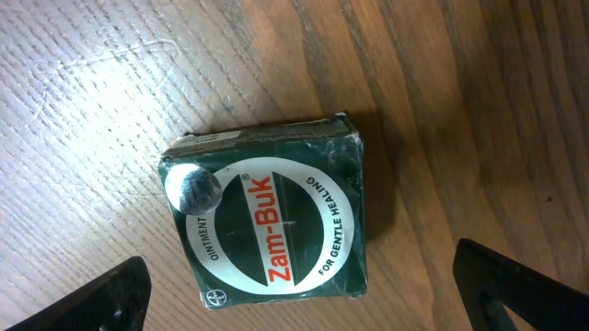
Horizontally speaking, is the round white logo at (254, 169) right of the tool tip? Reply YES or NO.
NO
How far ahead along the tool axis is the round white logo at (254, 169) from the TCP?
0.4 in
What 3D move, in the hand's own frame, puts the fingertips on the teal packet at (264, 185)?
left by 0.3 in, up by 1.1 in, forward by 0.4 in
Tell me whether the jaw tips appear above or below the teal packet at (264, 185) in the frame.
below
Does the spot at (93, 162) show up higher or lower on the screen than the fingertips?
higher
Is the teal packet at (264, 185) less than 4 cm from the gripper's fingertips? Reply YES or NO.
YES
